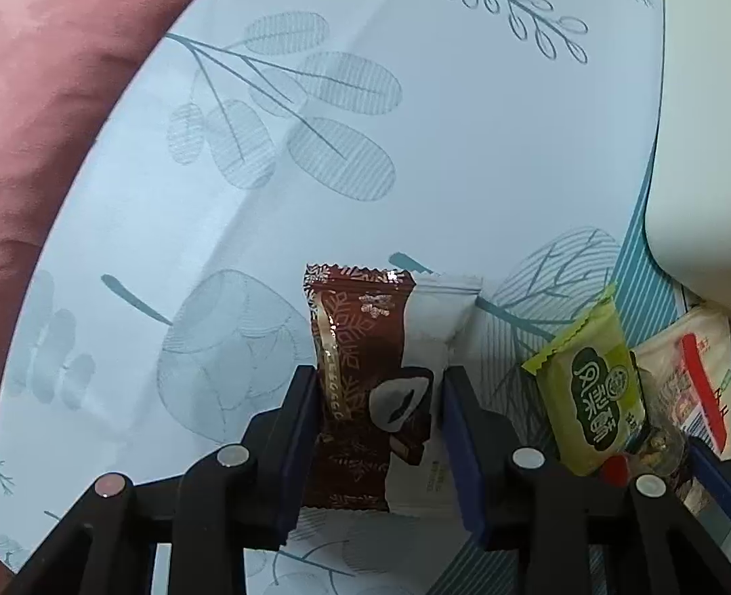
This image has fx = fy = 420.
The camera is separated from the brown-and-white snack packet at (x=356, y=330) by 0.11 metres.
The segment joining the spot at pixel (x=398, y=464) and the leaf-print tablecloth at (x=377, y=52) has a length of 0.14 metres.
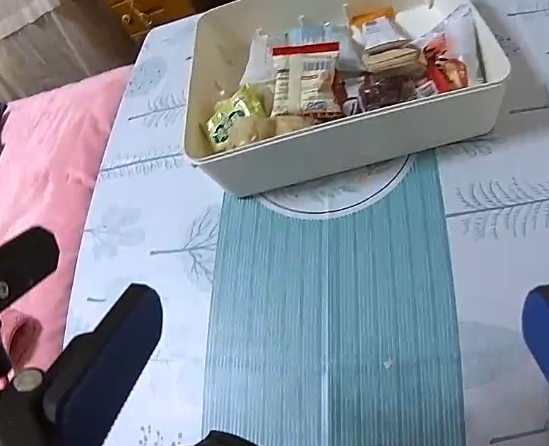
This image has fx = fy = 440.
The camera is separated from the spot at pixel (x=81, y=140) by 0.83 metres.
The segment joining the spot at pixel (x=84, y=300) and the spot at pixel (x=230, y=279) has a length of 0.20 metres.
